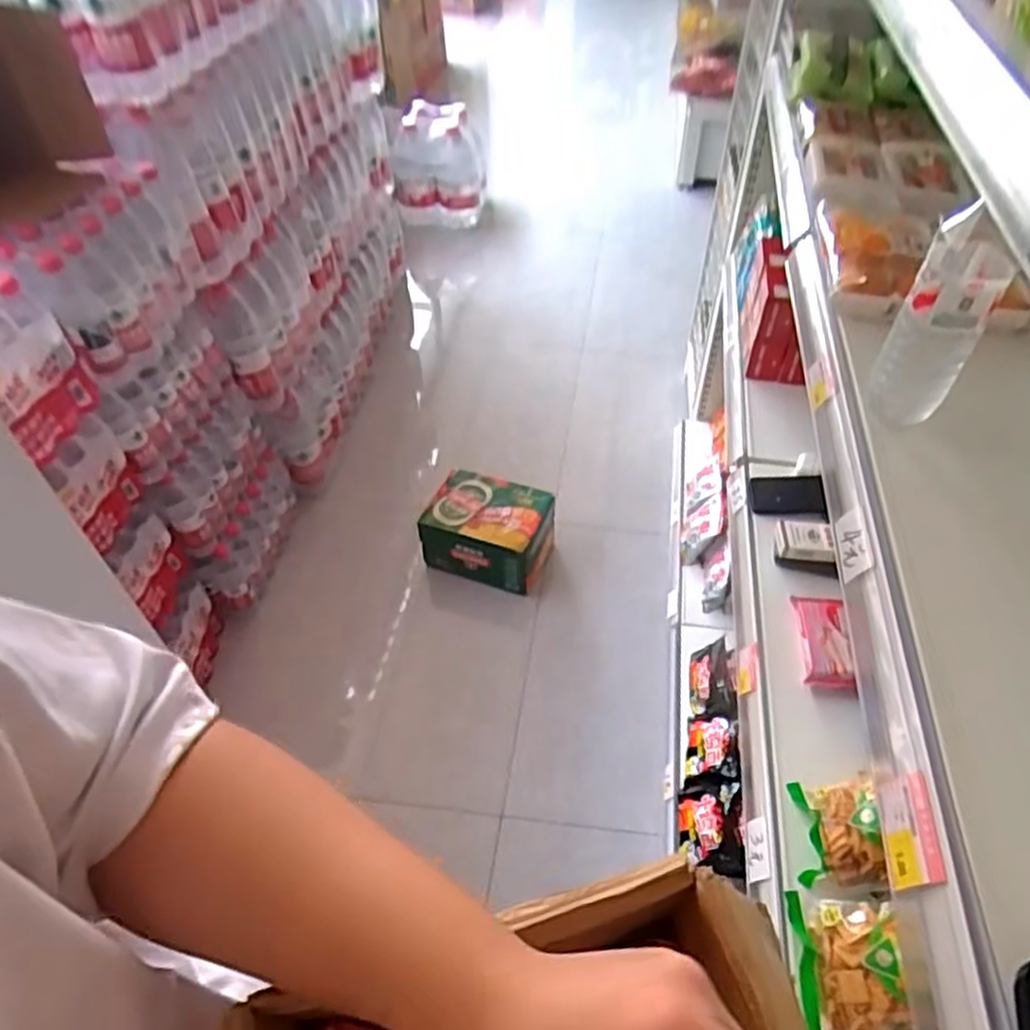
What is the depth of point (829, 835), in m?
0.80
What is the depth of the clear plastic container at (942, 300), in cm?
64.0
